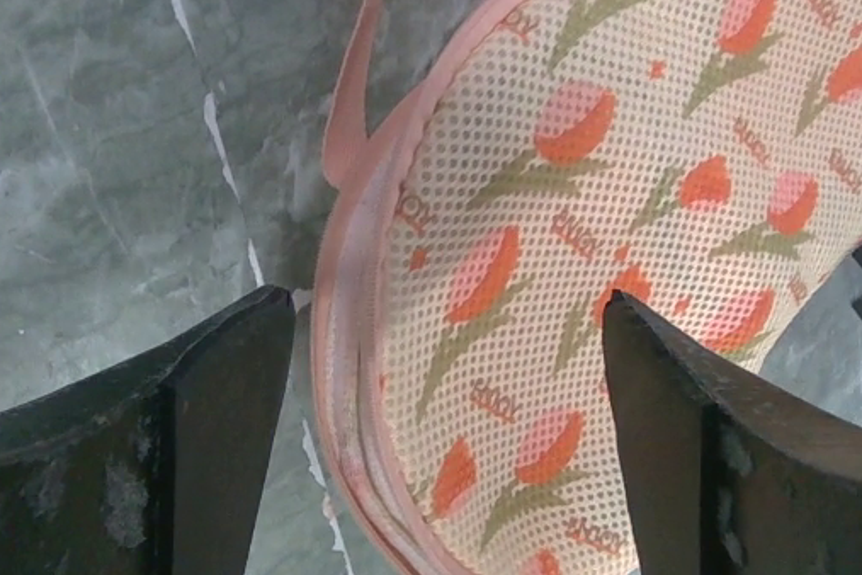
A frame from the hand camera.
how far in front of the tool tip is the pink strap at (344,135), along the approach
about 68 mm
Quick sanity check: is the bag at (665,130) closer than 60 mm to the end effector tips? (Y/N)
N
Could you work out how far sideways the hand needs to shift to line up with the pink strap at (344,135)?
left: 32 mm
